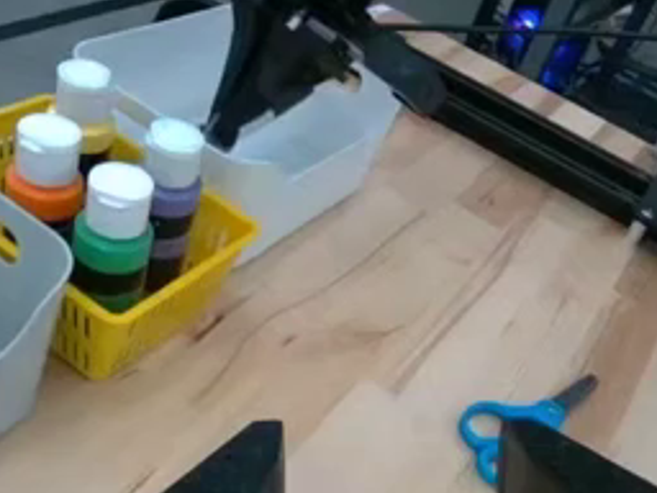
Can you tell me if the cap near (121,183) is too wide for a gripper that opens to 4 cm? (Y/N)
N
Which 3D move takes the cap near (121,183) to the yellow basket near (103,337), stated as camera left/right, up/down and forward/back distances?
left 1.2 cm, then down 6.5 cm, then forward 1.7 cm
